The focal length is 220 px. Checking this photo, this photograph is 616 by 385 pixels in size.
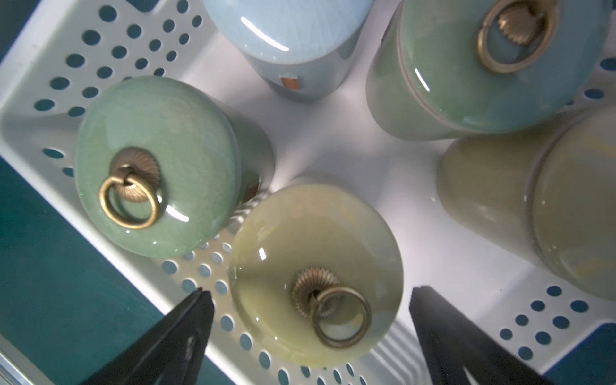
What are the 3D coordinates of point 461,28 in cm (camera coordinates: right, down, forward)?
(6.0, -5.7, 8.4)

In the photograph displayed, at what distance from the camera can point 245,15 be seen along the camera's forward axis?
0.284 feet

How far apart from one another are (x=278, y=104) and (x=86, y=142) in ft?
0.388

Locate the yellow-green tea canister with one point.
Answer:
(314, 254)

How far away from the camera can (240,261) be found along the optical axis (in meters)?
0.094

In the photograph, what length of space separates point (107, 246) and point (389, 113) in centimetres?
16.9

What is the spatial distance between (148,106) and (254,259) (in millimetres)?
74

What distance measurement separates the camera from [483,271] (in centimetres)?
17.9

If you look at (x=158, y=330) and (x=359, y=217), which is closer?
(x=158, y=330)

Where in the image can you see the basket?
[349, 149]

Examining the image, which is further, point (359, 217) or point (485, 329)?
point (485, 329)

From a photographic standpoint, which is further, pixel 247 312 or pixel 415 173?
pixel 415 173

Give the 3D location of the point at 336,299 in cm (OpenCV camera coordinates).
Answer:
(1.1, 4.3, 8.5)

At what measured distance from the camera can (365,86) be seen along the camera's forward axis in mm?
171

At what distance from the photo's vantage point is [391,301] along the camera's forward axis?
90mm

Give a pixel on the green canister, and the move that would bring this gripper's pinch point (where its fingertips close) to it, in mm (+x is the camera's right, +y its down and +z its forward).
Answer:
(156,166), offset (-62, -57, -7)

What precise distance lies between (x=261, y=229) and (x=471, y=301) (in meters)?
0.197

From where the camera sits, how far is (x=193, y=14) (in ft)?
0.454

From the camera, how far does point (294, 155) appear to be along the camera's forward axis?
17.9cm

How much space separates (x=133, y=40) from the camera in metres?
0.123
